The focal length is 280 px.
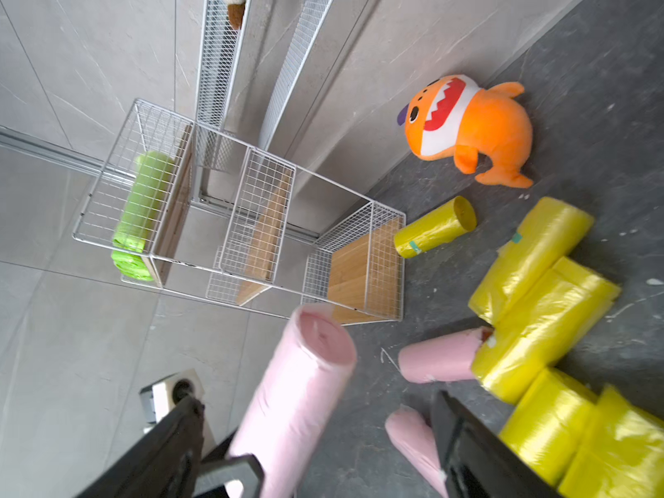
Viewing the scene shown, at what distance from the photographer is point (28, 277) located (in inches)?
24.82

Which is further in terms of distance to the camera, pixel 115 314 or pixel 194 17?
pixel 115 314

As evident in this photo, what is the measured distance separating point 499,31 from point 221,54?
16.79 inches

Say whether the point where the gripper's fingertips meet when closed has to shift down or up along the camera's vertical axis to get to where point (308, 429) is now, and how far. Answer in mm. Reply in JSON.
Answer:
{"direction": "down", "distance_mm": 46}

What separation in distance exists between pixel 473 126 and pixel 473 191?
90 millimetres

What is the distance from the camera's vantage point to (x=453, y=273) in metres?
0.428

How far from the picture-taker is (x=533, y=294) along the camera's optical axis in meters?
0.279

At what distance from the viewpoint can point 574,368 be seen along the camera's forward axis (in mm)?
275

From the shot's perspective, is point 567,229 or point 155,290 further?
point 155,290

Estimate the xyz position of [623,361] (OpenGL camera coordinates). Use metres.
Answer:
(0.250, -0.090, -0.247)

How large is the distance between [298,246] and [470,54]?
2.277 ft

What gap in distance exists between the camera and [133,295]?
2.346 ft

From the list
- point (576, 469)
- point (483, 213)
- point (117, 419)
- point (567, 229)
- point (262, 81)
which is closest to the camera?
point (576, 469)

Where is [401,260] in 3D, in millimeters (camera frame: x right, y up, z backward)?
(130, -21, -536)

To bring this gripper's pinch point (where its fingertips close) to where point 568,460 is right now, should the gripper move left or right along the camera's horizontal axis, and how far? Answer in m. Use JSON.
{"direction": "right", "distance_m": 0.198}

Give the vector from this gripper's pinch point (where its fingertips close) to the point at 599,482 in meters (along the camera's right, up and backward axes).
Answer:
(0.196, -0.107, -0.113)

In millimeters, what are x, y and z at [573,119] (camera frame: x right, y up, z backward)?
(279, 139, -332)

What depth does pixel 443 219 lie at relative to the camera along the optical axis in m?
0.413

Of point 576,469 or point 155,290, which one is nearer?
point 576,469

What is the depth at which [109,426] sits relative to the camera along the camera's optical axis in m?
0.616

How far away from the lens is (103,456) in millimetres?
597

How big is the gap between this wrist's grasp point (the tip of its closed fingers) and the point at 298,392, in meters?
0.063

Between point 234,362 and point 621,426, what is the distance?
0.770 m

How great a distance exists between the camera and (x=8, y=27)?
0.460 metres

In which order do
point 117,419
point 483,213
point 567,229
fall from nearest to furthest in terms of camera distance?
point 567,229 < point 483,213 < point 117,419

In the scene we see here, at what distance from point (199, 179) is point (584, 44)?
0.786 m

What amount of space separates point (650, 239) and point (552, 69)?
0.239 meters
